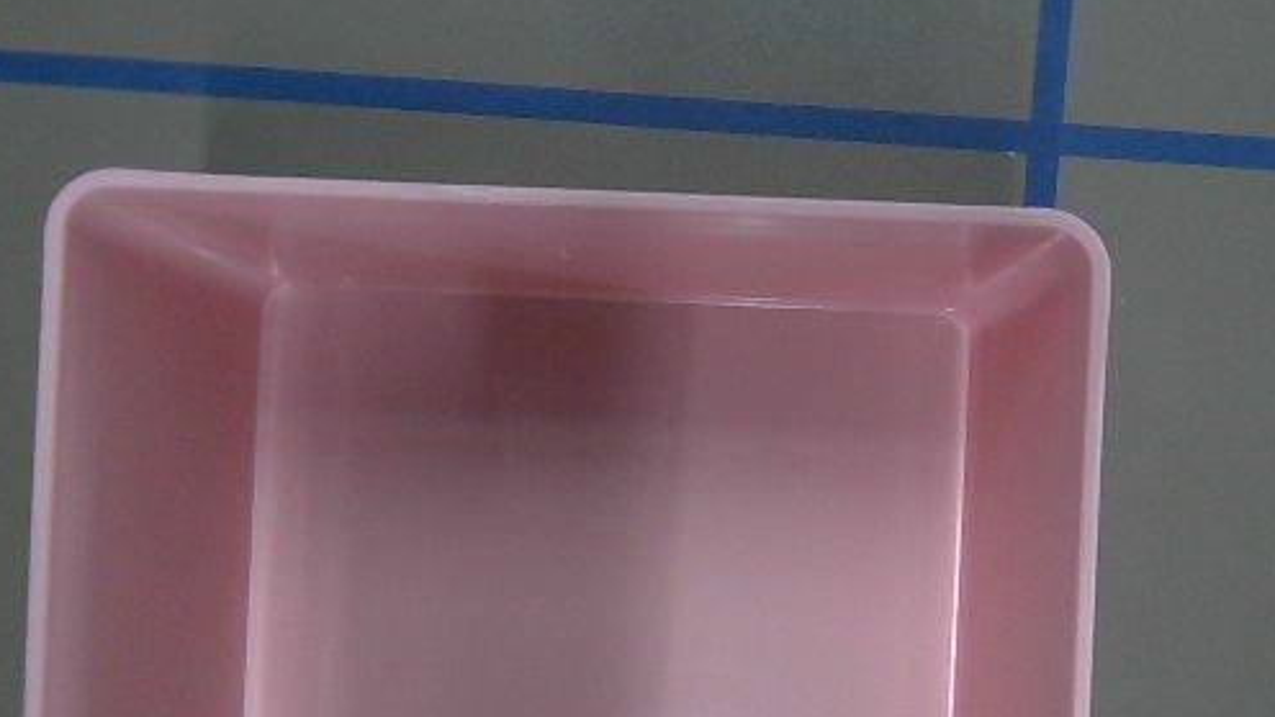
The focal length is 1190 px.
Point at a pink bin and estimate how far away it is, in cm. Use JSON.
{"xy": [564, 587], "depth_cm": 37.5}
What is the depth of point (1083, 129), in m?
0.375
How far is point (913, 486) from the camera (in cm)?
37.4
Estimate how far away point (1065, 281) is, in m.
0.290
